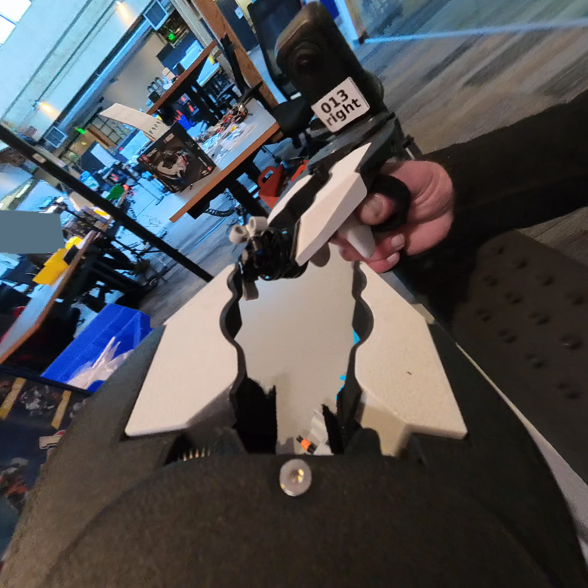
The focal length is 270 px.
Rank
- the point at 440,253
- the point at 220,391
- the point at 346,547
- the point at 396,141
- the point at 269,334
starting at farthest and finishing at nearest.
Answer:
the point at 269,334 → the point at 440,253 → the point at 396,141 → the point at 220,391 → the point at 346,547

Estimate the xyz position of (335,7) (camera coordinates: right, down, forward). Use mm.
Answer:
(556, -3830, 3529)

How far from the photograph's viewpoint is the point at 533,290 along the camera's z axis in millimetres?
194

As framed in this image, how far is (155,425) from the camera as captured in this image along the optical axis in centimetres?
6.2

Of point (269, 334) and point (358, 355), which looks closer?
point (358, 355)

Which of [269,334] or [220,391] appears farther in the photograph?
[269,334]

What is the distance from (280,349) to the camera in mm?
339

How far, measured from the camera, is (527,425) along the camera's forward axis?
0.174 m

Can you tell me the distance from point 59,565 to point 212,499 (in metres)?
0.023

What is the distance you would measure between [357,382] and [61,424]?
38.5 centimetres

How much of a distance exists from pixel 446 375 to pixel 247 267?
10.3cm

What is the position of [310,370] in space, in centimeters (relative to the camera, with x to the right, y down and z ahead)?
(1.9, 8.5, 29.6)

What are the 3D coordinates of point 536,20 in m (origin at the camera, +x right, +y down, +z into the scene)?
(1.463, -1.650, 1.572)

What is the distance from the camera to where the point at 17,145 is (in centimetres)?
99.2

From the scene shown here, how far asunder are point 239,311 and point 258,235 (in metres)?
0.048

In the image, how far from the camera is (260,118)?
57.90 inches

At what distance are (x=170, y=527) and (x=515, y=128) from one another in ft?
1.078

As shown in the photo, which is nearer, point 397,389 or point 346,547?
point 346,547

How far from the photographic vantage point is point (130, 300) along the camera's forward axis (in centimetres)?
304.6

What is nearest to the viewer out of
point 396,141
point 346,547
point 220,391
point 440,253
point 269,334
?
point 346,547

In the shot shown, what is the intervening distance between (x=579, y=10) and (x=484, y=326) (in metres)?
2.421

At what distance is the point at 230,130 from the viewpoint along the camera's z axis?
5.484 ft

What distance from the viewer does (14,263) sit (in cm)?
495.1
